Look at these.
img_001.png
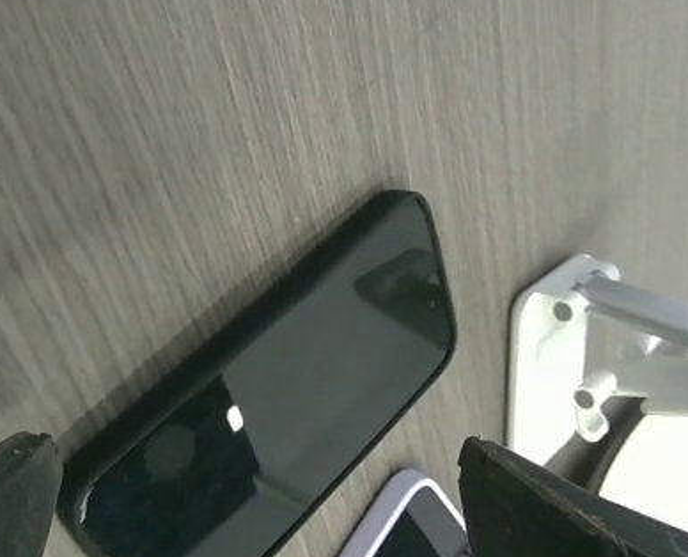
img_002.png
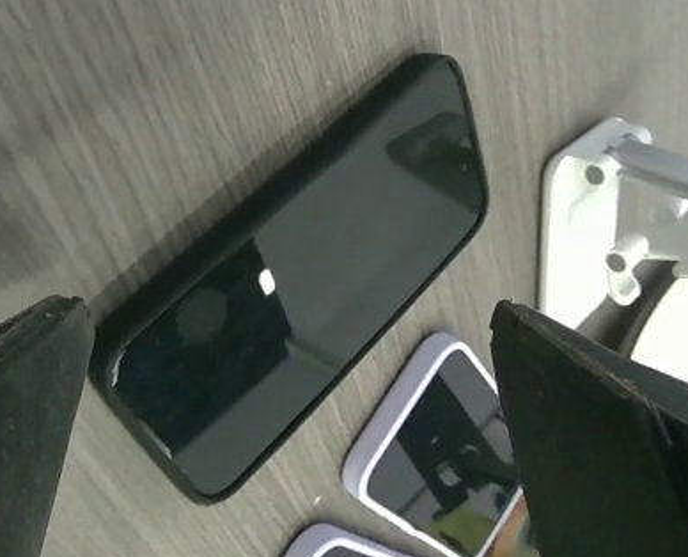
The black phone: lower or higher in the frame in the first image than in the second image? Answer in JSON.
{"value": "lower"}
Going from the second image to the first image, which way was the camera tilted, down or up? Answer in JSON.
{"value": "up"}
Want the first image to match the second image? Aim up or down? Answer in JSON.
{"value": "down"}
